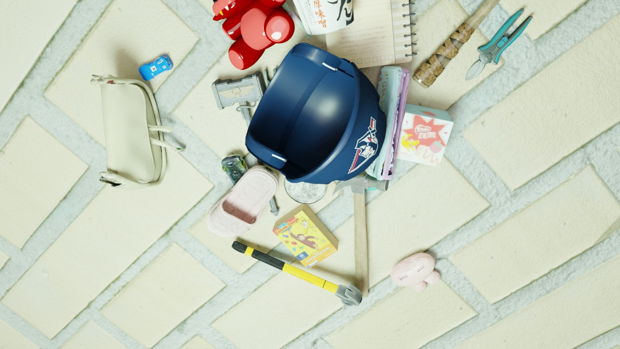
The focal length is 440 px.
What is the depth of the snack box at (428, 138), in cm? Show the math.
Edge pixels: (430, 107), (419, 163)
Actual size ~ 11.0 cm
Size in pixels = sqrt((430 - 419)**2 + (163 - 107)**2) = 57 px
Distance from the camera = focal length * actual size / size in pixels = 440 * 11.0 / 57 = 84.9 cm
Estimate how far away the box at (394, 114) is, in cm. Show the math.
Edge pixels: (395, 66), (380, 180)
Actual size ~ 21.8 cm
Size in pixels = sqrt((395 - 380)**2 + (180 - 66)**2) = 115 px
Distance from the camera = focal length * actual size / size in pixels = 440 * 21.8 / 115 = 83.4 cm
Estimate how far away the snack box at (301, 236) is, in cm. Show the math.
Edge pixels: (287, 213), (325, 258)
Actual size ~ 13.3 cm
Size in pixels = sqrt((325 - 287)**2 + (258 - 213)**2) = 59 px
Distance from the camera = focal length * actual size / size in pixels = 440 * 13.3 / 59 = 99.2 cm
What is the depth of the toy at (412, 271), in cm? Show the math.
Edge pixels: (390, 274), (440, 273)
Actual size ~ 11.3 cm
Size in pixels = sqrt((440 - 390)**2 + (274 - 273)**2) = 50 px
Distance from the camera = focal length * actual size / size in pixels = 440 * 11.3 / 50 = 99.4 cm
